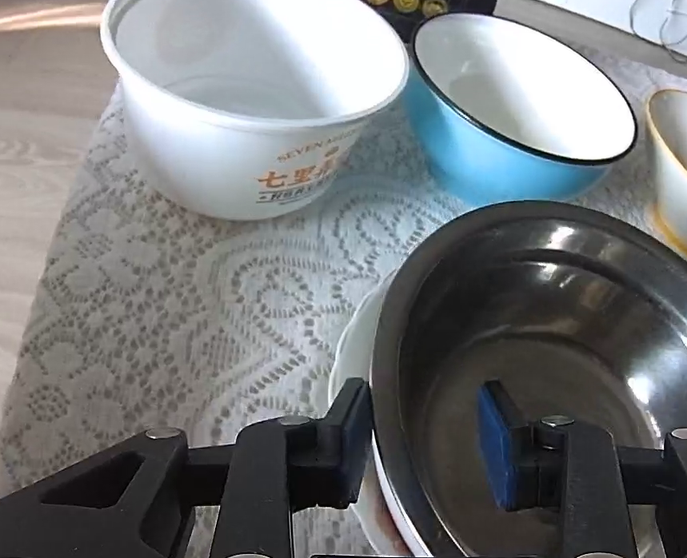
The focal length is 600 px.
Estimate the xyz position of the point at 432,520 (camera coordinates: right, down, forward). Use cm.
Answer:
(2.1, 6.0, 13.9)

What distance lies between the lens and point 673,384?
22.0cm

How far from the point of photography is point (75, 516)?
70mm

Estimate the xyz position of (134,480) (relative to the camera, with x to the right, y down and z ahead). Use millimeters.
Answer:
(-31, 29, 80)

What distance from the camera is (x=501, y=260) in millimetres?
223

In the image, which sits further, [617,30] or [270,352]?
[617,30]

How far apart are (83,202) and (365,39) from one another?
0.17 m

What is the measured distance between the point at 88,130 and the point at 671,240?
33.12 inches

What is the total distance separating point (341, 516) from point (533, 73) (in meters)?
0.29

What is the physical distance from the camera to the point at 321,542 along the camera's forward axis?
0.678ft

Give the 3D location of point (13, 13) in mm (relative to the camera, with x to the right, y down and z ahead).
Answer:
(-718, -539, 1034)

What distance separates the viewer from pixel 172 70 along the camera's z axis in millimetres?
313

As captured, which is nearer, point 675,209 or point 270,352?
point 270,352

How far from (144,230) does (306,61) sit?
0.14 meters

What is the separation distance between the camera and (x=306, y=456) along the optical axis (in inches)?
3.94

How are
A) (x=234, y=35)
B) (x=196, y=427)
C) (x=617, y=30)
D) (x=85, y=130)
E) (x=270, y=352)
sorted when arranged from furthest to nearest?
(x=617, y=30)
(x=85, y=130)
(x=234, y=35)
(x=270, y=352)
(x=196, y=427)

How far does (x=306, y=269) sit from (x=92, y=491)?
20.8cm

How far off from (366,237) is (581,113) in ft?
0.54

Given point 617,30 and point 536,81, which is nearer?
point 536,81

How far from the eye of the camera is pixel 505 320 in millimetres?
234

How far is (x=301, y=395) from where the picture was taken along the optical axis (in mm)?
241

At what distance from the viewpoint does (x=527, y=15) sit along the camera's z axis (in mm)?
1521

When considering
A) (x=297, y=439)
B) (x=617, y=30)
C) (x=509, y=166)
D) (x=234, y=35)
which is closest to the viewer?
(x=297, y=439)
